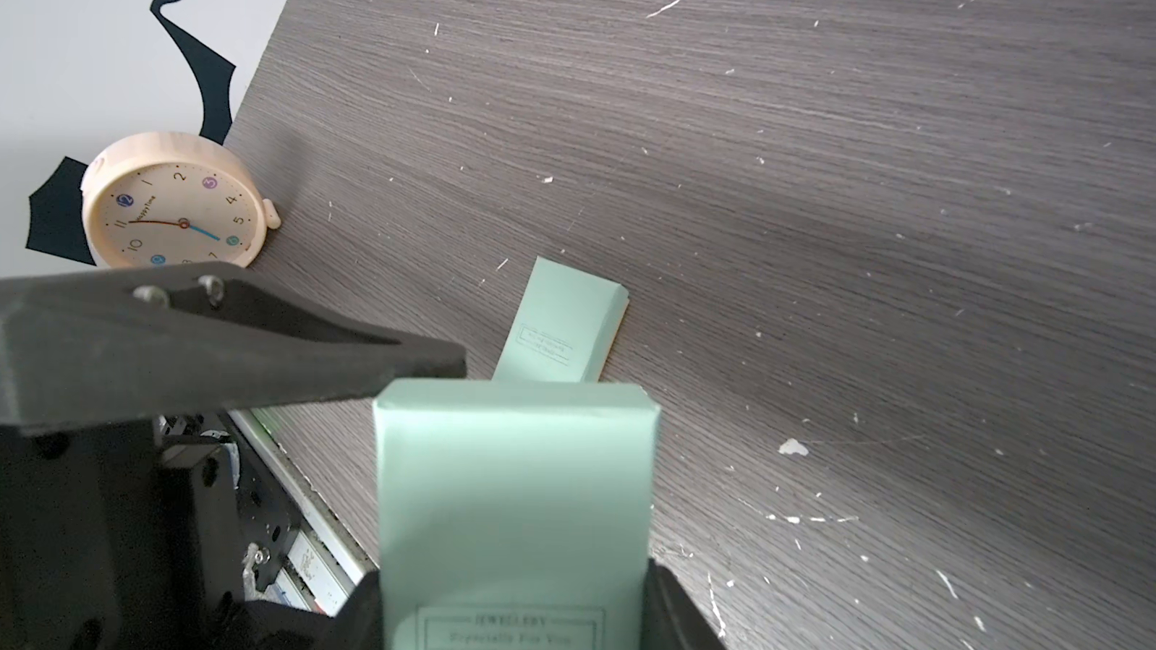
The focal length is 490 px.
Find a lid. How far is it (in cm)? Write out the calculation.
Pixel: (511, 476)
Edges: (380, 561), (647, 561)
Size in the image = 647 - 380 = 267 px
Physical size ≈ 4.6 cm
Depth = focal length · physical size / size in the image = 490 · 4.6 / 267 = 8.4 cm
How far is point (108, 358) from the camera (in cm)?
8.3
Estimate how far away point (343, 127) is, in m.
0.45
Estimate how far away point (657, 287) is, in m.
0.27
